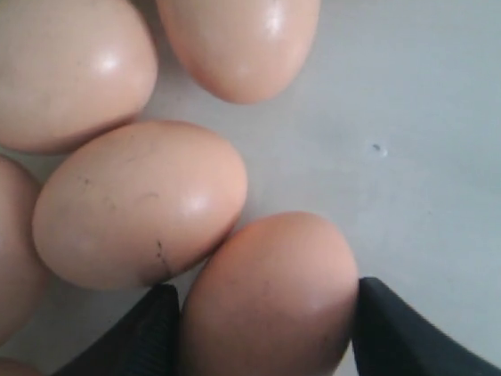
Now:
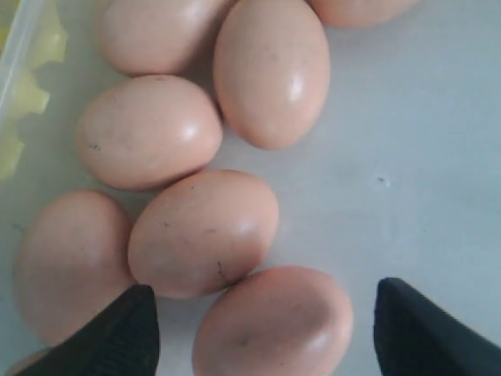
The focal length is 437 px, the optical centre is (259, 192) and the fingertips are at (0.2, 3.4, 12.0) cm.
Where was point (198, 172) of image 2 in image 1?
[129, 123]
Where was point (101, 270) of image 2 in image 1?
[3, 266]
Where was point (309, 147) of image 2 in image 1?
[287, 101]
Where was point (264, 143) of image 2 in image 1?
[232, 94]
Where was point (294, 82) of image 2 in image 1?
[273, 12]
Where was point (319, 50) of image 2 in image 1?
out of view
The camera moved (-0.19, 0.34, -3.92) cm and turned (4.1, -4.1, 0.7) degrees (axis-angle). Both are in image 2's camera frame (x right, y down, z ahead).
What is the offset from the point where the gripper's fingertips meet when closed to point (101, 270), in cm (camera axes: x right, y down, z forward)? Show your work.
Same point in image 1: (3, 266)
Lens distortion: small
Without the rotation = (3, 266) rotated by (-4.1, 4.1, -0.7) degrees = (41, 298)
Shift in x = 41 - 101 = -60 px
Pixels from centre = 41 - 259 = -218 px
Depth = (focal length * move right - pixels from centre * move ahead) / shift = (437 * (-0.19) - (-218) * (-3.92)) / (-60) = (-83.03 - 854.56) / (-60) = -937.59 / (-60) = 15.6 cm
Right of the camera = (x - centre x) * depth / focal length = (101 - 259) * 15.6 / 437 = -5.6 cm
Down from the camera = (y - centre y) * depth / focal length = (270 - 192) * 15.6 / 437 = 2.8 cm
From the fingertips = (right, down, depth) - fingertips = (-5.6, 2.8, 15.6) - (0.2, 3.4, 12.0) = (-5.8, -0.6, 3.6) cm
Between the fingers? no
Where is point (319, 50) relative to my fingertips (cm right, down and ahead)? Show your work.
Same point in image 1: out of view, so can't triangulate
Estimated depth ~ 15.2 cm
Right of the camera = (x - centre x) * depth / focal length = (319 - 259) * 15.2 / 437 = 2.1 cm
Down from the camera = (y - centre y) * depth / focal length = (50 - 192) * 15.2 / 437 = -4.9 cm
From the fingertips = (right, down, depth) - fingertips = (2.1, -4.9, 15.2) - (0.2, 3.4, 12.0) = (1.9, -8.3, 3.2) cm
Between the fingers? no
